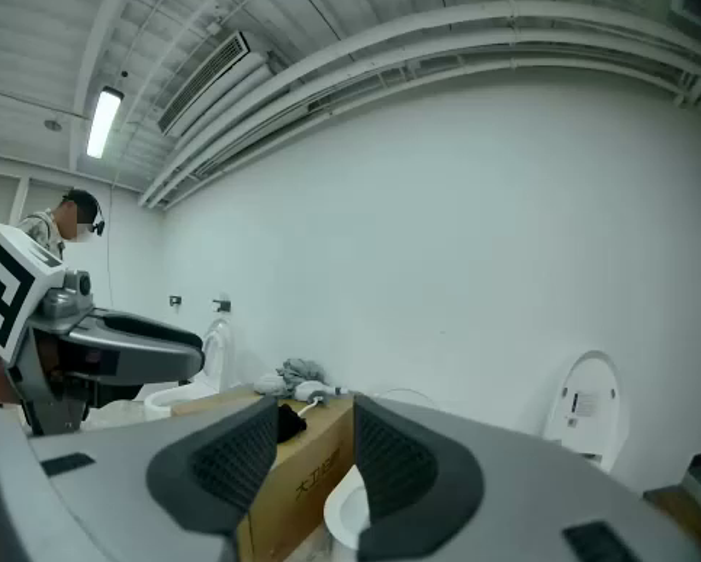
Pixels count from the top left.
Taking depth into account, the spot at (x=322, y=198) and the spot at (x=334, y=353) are 103 centimeters apart.
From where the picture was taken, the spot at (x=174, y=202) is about 260 centimeters away.
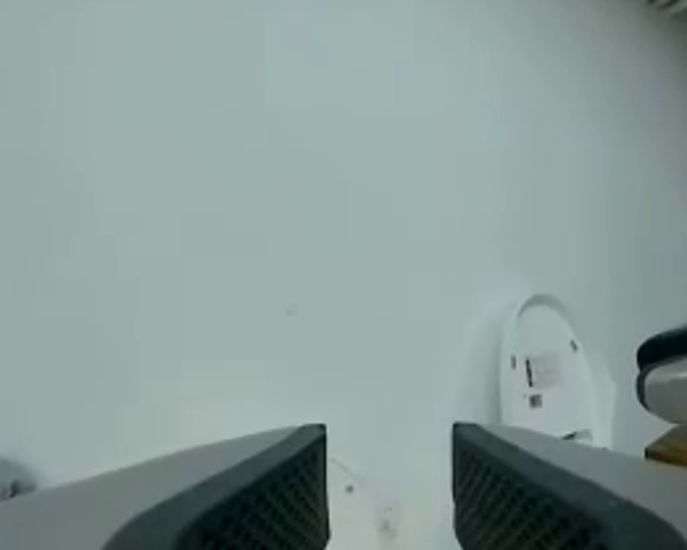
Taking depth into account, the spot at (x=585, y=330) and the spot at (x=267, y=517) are 134 centimeters apart.
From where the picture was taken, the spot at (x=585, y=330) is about 116 centimeters away.
